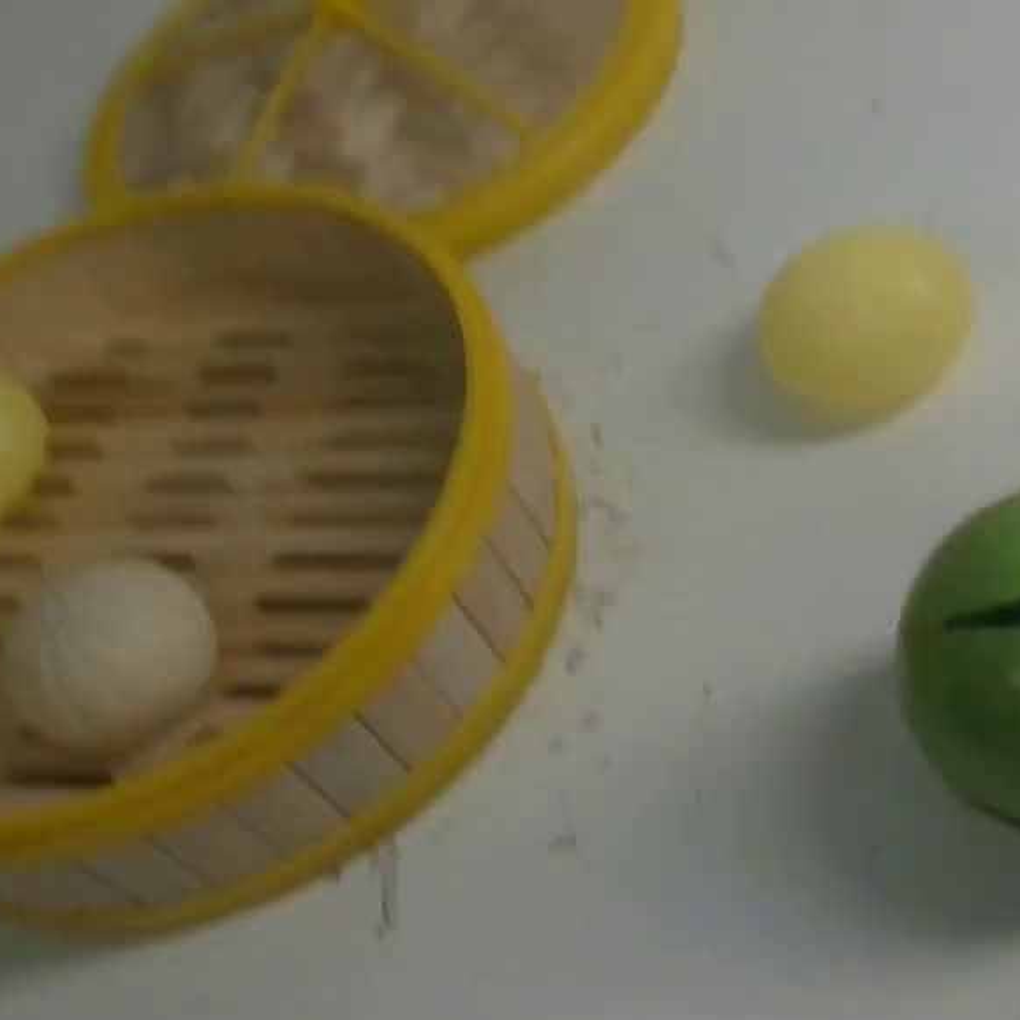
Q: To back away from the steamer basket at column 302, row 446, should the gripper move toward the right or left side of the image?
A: right
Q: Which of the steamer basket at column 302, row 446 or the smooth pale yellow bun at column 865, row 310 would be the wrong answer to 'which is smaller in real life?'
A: the steamer basket
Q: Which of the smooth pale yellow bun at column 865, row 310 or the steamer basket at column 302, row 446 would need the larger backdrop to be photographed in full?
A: the steamer basket
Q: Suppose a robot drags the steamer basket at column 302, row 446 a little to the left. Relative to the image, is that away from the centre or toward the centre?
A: away from the centre
